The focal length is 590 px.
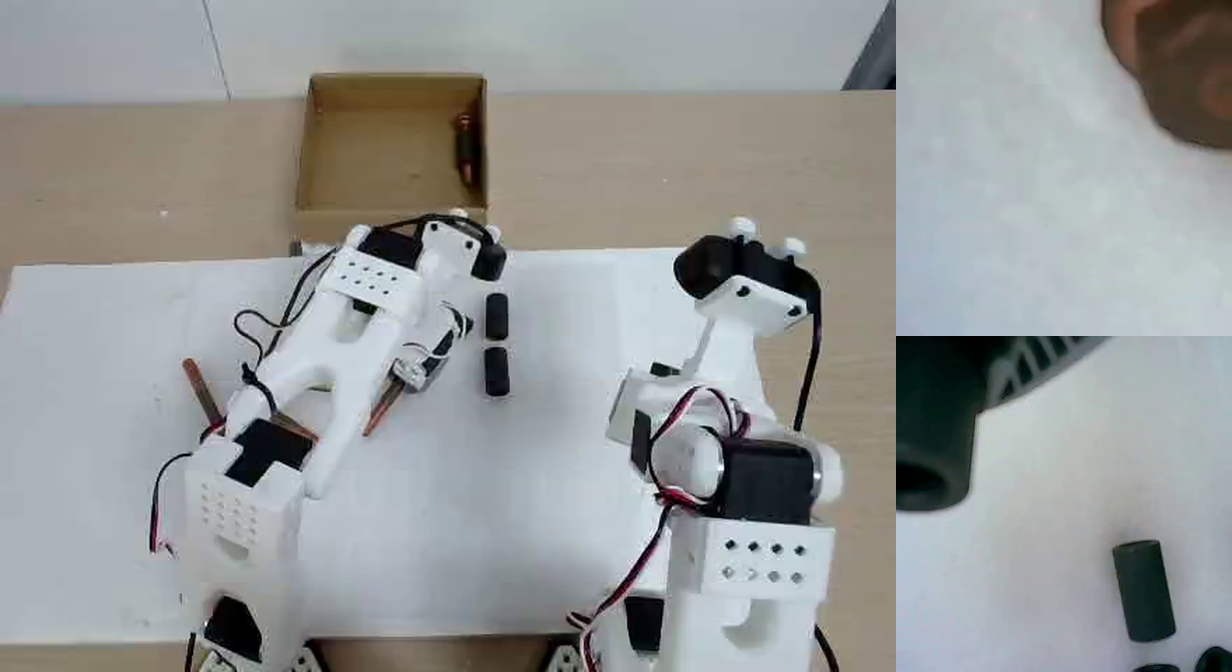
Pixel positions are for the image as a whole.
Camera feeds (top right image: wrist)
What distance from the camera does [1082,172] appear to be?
140 millimetres

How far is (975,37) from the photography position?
120 mm

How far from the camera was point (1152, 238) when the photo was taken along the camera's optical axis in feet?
0.500

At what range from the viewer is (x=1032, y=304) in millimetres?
169

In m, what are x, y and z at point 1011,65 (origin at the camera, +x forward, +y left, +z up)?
(0.124, 0.011, 0.022)

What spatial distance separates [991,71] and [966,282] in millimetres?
65

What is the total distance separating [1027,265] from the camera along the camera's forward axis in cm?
15.9

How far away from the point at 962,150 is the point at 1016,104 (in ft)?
0.059

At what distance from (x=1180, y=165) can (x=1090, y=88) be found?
29mm

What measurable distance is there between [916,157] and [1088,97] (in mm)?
43

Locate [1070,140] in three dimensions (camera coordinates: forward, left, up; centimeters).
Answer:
(13.5, -0.1, 0.6)

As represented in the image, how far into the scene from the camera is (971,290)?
165 mm

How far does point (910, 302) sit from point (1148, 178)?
76 millimetres

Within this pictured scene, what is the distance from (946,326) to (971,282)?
0.77 inches

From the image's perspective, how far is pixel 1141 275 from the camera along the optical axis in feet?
0.527

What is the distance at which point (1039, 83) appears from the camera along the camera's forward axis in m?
0.126

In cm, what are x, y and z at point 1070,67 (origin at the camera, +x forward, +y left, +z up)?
(12.4, -0.1, 2.1)

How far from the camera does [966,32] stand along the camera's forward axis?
0.119 m
